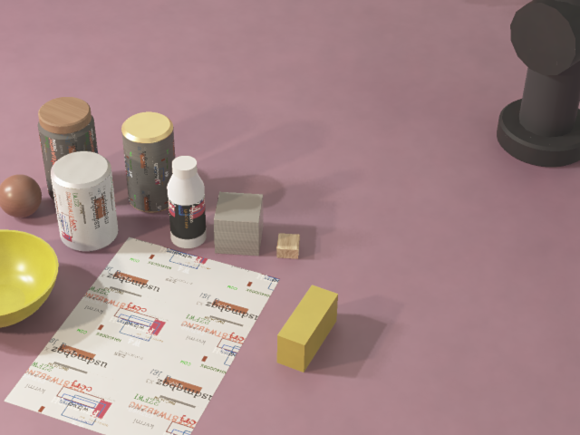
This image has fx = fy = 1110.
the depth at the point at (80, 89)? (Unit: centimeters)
around 170 cm

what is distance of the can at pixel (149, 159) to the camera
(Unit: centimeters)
around 141 cm

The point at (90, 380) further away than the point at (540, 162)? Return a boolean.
false

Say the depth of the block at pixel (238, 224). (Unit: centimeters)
around 138 cm

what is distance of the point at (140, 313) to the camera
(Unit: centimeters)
around 133 cm

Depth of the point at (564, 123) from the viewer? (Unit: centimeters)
around 155 cm

